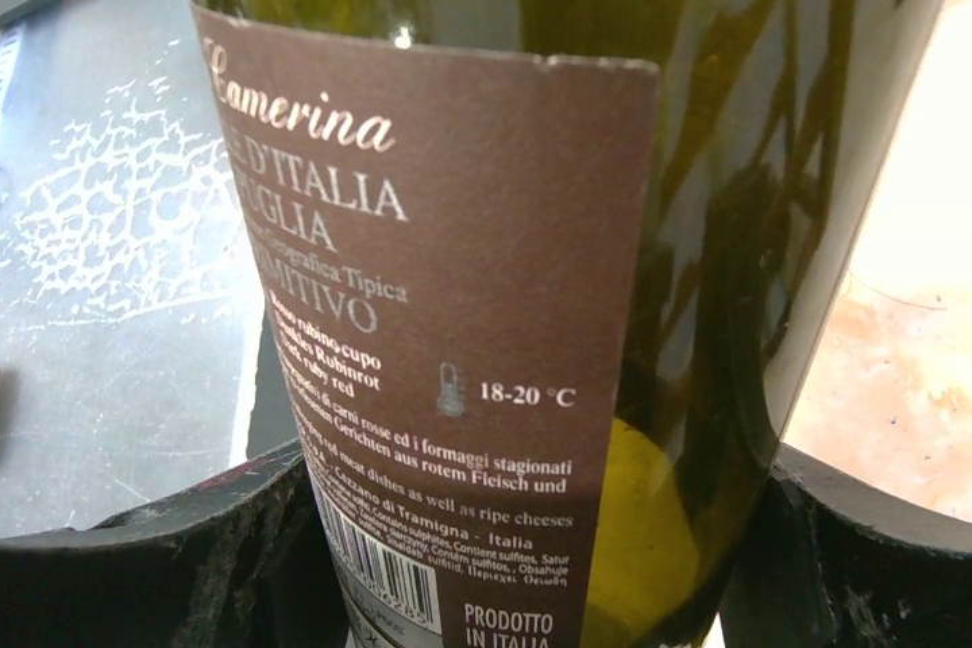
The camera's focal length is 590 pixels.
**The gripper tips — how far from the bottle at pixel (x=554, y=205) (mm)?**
107 mm.

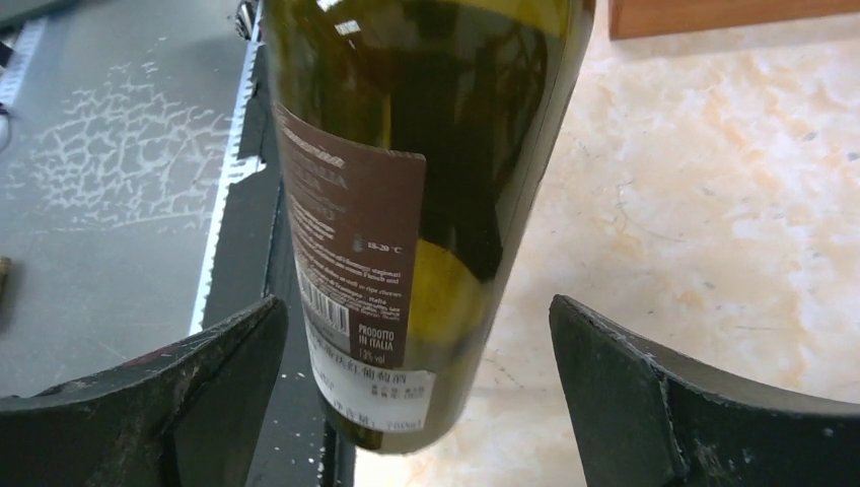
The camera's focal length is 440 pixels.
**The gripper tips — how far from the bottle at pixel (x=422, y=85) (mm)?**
85 mm.

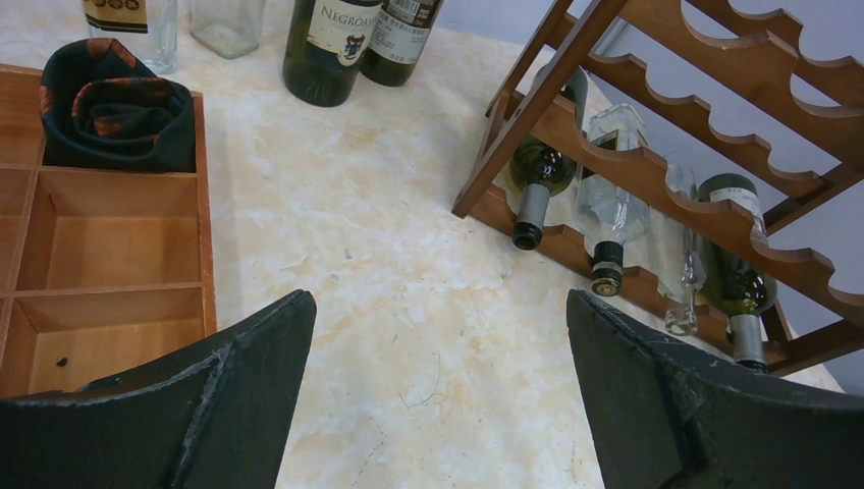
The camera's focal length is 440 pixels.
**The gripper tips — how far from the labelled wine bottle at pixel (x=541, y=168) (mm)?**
353 mm.

